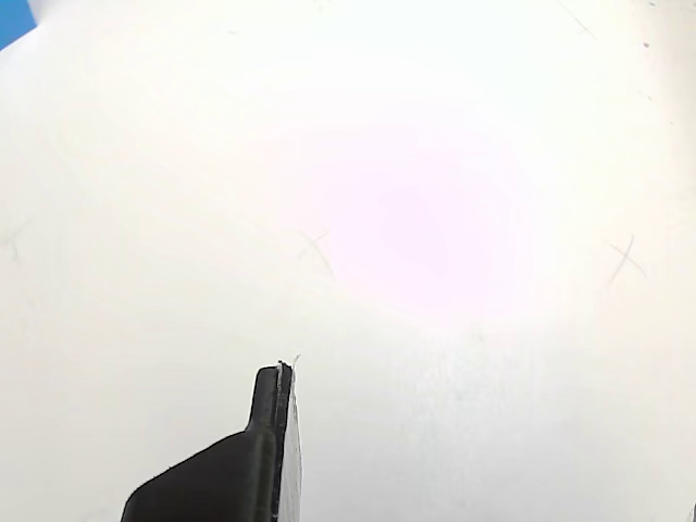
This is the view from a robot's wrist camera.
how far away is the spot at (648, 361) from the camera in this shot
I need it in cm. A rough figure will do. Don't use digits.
twenty-two centimetres
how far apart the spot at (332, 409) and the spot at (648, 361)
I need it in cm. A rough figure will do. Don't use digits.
ten centimetres
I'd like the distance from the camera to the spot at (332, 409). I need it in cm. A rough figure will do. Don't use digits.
twenty-one centimetres
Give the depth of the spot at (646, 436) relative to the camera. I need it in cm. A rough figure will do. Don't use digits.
twenty-two centimetres
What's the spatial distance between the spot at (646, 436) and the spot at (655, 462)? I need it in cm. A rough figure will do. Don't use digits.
one centimetre
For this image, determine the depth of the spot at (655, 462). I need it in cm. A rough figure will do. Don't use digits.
twenty-one centimetres
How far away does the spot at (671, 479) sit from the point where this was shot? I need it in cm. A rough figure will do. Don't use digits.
twenty-one centimetres
